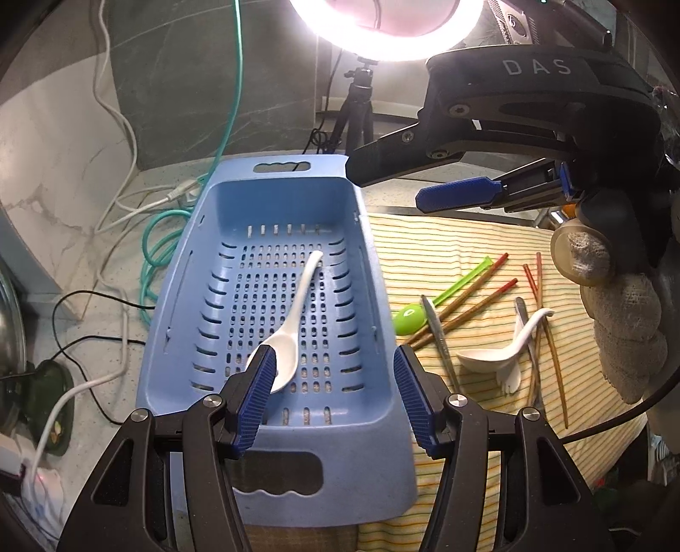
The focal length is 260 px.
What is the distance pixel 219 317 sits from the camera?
250 mm

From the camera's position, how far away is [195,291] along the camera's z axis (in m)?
0.227

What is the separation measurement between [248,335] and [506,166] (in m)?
0.584

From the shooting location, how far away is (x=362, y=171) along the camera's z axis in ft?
0.353

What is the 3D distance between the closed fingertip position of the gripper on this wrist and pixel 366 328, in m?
0.083

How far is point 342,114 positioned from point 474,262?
0.274m

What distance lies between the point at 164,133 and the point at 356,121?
337 millimetres

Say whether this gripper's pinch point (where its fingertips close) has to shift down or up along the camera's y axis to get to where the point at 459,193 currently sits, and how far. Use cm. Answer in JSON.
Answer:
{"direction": "up", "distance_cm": 9.2}

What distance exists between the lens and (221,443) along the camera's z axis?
6.2cm

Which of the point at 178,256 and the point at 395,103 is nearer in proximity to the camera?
the point at 178,256

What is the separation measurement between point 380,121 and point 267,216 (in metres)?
0.300

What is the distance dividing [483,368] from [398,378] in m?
0.131

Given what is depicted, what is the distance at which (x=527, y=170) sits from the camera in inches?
4.31

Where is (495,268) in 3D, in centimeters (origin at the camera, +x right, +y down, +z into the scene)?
(19.8, -1.8, 28.2)

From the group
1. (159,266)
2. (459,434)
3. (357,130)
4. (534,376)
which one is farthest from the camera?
(357,130)

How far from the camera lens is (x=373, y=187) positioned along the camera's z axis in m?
0.432

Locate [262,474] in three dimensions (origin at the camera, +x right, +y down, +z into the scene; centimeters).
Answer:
(-4.2, 11.0, 11.6)

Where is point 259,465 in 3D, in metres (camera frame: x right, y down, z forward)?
(-0.044, 0.105, 0.119)

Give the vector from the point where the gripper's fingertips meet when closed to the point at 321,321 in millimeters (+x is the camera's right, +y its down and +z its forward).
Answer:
(-14, 3, 128)

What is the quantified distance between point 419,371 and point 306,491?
0.097 meters

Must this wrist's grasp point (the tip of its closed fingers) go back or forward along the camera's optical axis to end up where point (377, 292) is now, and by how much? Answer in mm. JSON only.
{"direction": "forward", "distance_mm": 63}

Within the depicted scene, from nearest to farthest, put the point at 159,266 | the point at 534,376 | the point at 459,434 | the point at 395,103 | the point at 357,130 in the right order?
1. the point at 459,434
2. the point at 534,376
3. the point at 159,266
4. the point at 357,130
5. the point at 395,103

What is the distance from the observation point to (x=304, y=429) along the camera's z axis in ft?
0.438

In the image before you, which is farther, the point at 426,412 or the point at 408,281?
the point at 408,281

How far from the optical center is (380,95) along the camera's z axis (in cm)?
38.2

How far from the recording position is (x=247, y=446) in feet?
0.235
